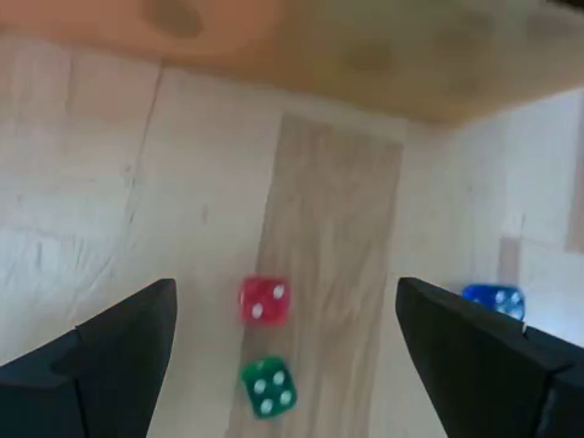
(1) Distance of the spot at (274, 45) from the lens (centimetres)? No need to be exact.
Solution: 11
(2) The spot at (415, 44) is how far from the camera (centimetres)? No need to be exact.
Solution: 11
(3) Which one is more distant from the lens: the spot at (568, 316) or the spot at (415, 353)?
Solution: spot at (568, 316)
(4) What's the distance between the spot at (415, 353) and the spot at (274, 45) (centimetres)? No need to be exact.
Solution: 9
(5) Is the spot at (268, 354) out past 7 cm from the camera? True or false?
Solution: True
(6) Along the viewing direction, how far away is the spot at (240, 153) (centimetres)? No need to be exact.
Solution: 13
